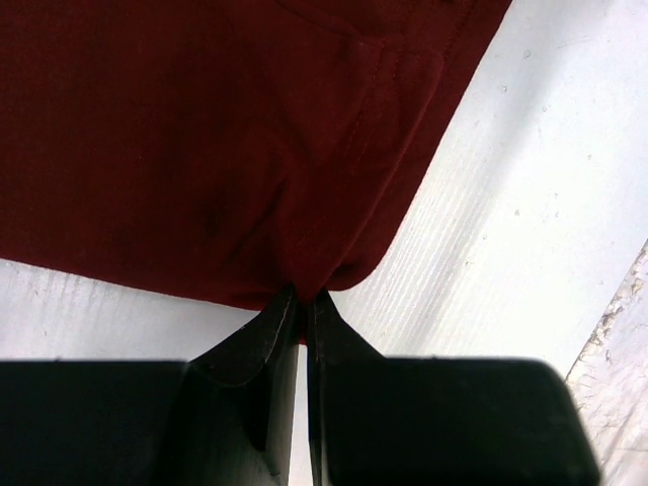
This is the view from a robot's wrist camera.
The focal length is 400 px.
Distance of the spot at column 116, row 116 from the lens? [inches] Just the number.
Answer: 4.9
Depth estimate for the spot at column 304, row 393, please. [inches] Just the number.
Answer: 7.1
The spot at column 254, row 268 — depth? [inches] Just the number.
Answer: 6.0
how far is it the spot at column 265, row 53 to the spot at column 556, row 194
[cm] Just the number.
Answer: 15.9
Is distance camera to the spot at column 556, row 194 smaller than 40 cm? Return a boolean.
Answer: True
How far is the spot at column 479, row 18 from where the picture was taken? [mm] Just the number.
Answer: 151
